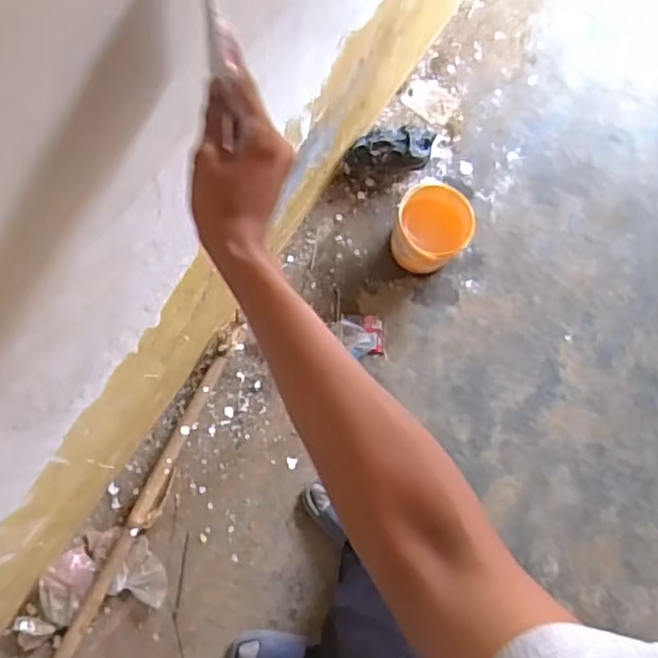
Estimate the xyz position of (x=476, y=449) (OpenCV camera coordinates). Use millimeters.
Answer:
(326, 267, 1441)

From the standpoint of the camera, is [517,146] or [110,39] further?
[517,146]

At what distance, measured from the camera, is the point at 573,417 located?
4.713ft

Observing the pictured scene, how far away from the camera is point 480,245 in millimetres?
1509

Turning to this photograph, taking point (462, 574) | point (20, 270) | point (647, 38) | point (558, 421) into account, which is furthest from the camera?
point (647, 38)

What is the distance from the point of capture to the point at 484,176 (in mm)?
1513

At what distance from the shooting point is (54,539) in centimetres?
120.4

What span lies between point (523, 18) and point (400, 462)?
153.0 cm

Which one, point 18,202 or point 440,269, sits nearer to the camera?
point 18,202

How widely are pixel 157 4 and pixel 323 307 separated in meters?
1.013

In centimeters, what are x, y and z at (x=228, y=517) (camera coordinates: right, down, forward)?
(-21.0, 39.4, 135.9)

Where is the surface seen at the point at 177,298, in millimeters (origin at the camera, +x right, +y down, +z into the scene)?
(-233, -46, 1008)

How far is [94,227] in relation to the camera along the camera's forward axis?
2.057 feet

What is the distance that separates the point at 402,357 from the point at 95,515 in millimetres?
732

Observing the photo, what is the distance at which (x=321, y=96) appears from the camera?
3.387 ft

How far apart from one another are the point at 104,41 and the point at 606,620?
1429 mm

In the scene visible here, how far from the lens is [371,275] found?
1.494m

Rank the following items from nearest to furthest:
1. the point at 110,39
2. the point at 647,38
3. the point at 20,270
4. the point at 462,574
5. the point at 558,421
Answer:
the point at 462,574 → the point at 110,39 → the point at 20,270 → the point at 558,421 → the point at 647,38

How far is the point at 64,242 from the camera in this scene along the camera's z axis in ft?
1.933

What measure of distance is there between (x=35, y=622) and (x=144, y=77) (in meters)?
1.149

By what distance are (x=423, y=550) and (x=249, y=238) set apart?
0.815 feet

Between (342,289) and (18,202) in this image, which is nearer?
(18,202)

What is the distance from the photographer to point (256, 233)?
0.483 meters
